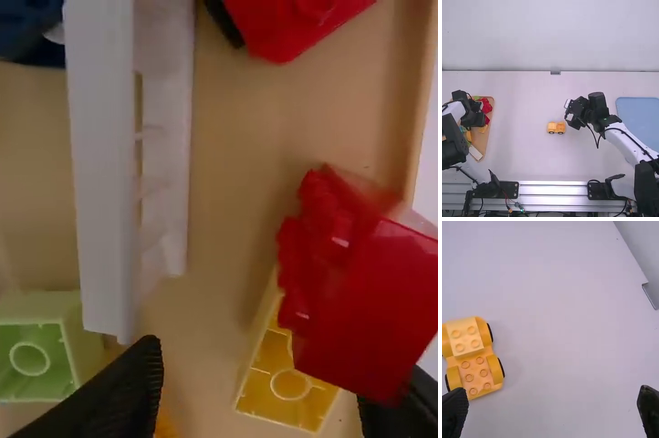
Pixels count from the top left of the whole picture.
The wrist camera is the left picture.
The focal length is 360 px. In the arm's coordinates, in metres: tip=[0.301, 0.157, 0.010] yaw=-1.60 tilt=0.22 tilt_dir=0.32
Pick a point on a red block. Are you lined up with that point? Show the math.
Red block: at (385, 306)
Where the gripper would land: (261, 319)
Error right in the picture: about 0.023 m
Error up in the picture: about 0.029 m
Picture right, in the arm's axes = (cos(yaw), sin(yaw)) = (cos(-1.60), sin(-1.60)) = (-0.029, -1.000)
Picture up, in the arm's axes = (-sin(yaw), cos(yaw)) = (1.000, -0.029)
Move = error right * picture right + error up * picture up = 0.023 * (-0.029, -1.000) + 0.029 * (1.000, -0.029) = (0.028, -0.024) m
Target = tip + move = (0.301, 0.157) + (0.028, -0.024) = (0.329, 0.133) m
Distance to move = sqrt(0.028^2 + (-0.024)^2) = 0.037 m
Lined up (within 0.02 m)? 0.037 >= 0.02, so no
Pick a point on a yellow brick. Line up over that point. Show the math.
Yellow brick: at (290, 388)
Where the gripper would land: (261, 319)
Error right in the picture: about 0.009 m
Error up in the picture: about -0.027 m
Picture right, in the arm's axes = (cos(yaw), sin(yaw)) = (cos(-1.60), sin(-1.60)) = (-0.029, -1.000)
Picture up, in the arm's axes = (-sin(yaw), cos(yaw)) = (1.000, -0.029)
Move = error right * picture right + error up * picture up = 0.009 * (-0.029, -1.000) + (-0.027) * (1.000, -0.029) = (-0.027, -0.008) m
Target = tip + move = (0.301, 0.157) + (-0.027, -0.008) = (0.274, 0.149) m
Distance to move = sqrt((-0.027)^2 + (-0.008)^2) = 0.028 m
Lined up already (within 0.02 m)? 0.028 >= 0.02, so no
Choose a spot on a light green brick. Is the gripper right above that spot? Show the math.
Light green brick: at (35, 346)
Where the gripper would land: (261, 319)
Error right in the picture: about -0.075 m
Error up in the picture: about -0.010 m
Picture right, in the arm's axes = (cos(yaw), sin(yaw)) = (cos(-1.60), sin(-1.60)) = (-0.029, -1.000)
Picture up, in the arm's axes = (-sin(yaw), cos(yaw)) = (1.000, -0.029)
Move = error right * picture right + error up * picture up = -0.075 * (-0.029, -1.000) + (-0.010) * (1.000, -0.029) = (-0.008, 0.075) m
Target = tip + move = (0.301, 0.157) + (-0.008, 0.075) = (0.293, 0.232) m
Distance to move = sqrt((-0.008)^2 + 0.075^2) = 0.075 m
Lined up (within 0.02 m)? 0.075 >= 0.02, so no
